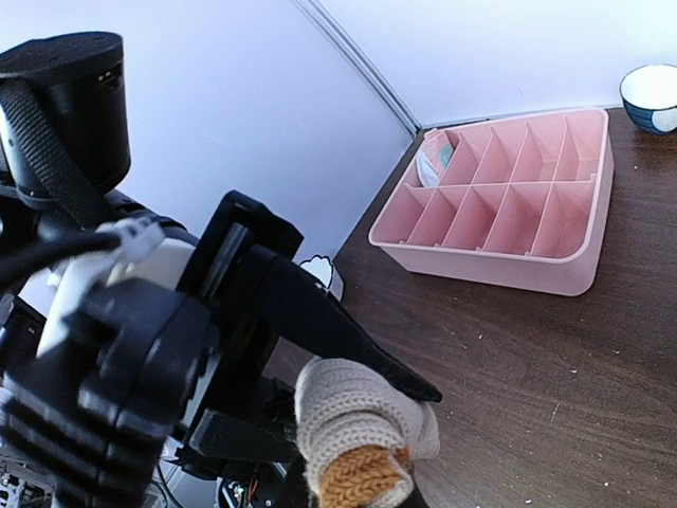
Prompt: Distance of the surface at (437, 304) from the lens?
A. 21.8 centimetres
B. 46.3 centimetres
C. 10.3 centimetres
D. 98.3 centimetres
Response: B. 46.3 centimetres

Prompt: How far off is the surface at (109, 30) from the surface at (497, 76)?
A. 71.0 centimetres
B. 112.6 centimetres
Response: A. 71.0 centimetres

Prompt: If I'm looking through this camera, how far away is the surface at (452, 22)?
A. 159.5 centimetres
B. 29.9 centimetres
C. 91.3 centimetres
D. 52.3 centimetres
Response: D. 52.3 centimetres

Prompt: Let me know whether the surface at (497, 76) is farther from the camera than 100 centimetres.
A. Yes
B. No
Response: B. No

